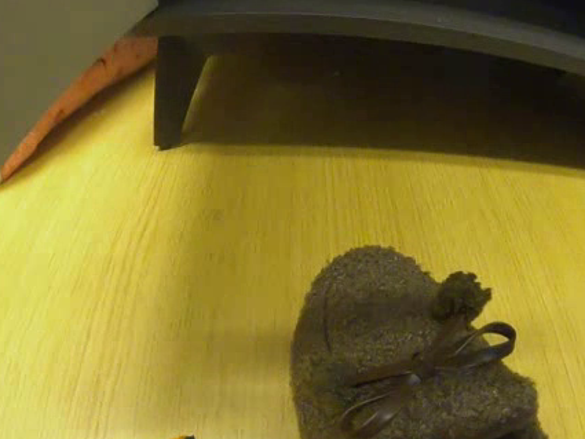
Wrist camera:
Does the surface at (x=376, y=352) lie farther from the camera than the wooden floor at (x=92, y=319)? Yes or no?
no

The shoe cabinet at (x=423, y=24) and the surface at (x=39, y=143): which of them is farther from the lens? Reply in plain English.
Ranking the shoe cabinet at (x=423, y=24) and the surface at (x=39, y=143) by depth, the farther comes out as the surface at (x=39, y=143).

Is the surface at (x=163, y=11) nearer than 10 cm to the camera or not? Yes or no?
no

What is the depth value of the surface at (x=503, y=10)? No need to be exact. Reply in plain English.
In camera coordinates, the surface at (x=503, y=10) has a depth of 28 cm.

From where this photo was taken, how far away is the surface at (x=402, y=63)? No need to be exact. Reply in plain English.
The surface at (x=402, y=63) sits 49 cm from the camera.

